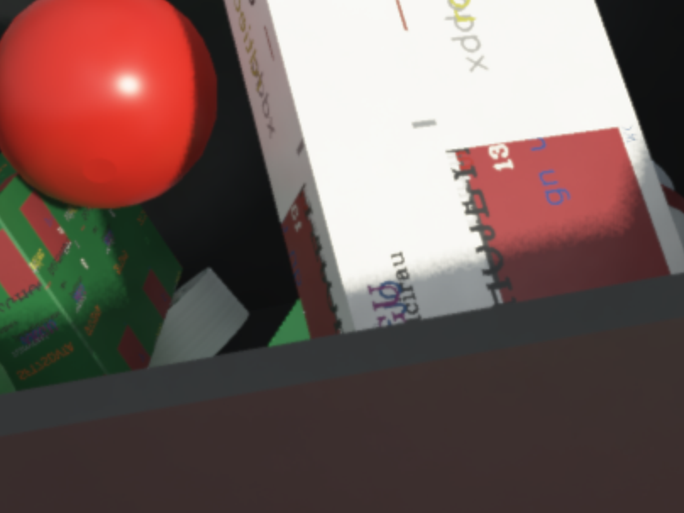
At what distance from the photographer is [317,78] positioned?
37.6 cm

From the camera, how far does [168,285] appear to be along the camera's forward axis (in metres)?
0.524

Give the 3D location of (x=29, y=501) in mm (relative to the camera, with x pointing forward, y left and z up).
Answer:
(289, 66, -52)

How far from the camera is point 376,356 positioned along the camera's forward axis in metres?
0.274

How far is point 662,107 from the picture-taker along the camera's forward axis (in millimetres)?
581

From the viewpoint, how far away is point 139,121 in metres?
0.411

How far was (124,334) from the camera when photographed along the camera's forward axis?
45.4cm

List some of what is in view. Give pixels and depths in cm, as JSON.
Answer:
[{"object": "box", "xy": [441, 109], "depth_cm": 38.3}]

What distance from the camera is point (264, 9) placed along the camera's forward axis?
38.5 centimetres

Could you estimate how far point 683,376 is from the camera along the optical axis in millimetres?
277
